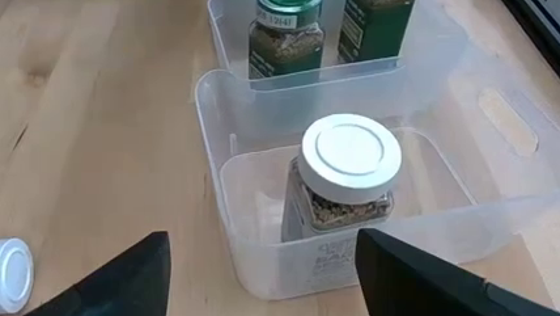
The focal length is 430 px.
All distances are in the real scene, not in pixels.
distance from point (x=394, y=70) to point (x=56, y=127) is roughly 287 mm
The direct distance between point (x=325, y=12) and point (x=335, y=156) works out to 269 mm.
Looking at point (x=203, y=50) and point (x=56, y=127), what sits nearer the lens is point (x=56, y=127).
